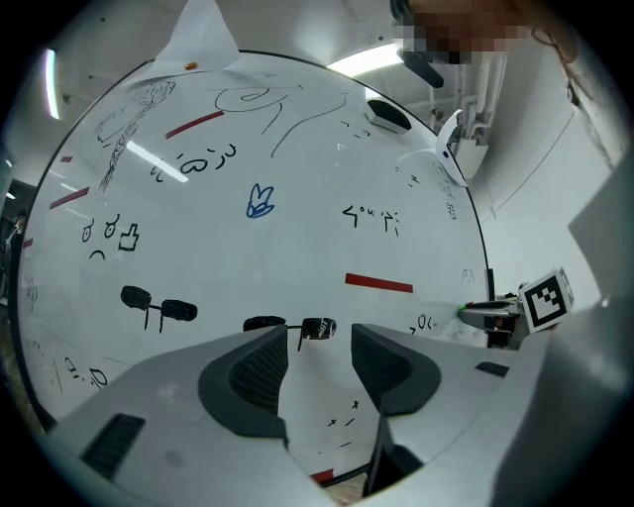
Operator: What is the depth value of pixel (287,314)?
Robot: 12.0 centimeters
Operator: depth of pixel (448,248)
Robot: 23.9 centimeters
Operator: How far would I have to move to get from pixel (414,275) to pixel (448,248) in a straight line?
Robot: 13.9 centimeters
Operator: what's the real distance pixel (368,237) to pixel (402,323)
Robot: 11.6 centimeters
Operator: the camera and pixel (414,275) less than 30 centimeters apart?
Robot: Yes
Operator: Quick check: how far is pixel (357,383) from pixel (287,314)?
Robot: 11.0 centimeters
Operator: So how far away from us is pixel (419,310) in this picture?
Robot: 17.6 centimeters
